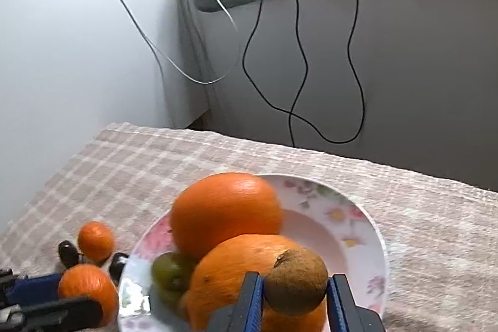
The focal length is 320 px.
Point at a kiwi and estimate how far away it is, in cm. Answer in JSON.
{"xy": [296, 282], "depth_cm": 11.2}
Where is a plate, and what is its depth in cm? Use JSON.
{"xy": [358, 232], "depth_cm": 20.4}
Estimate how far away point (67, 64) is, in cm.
38.5
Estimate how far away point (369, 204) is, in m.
0.262
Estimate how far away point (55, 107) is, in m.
0.390
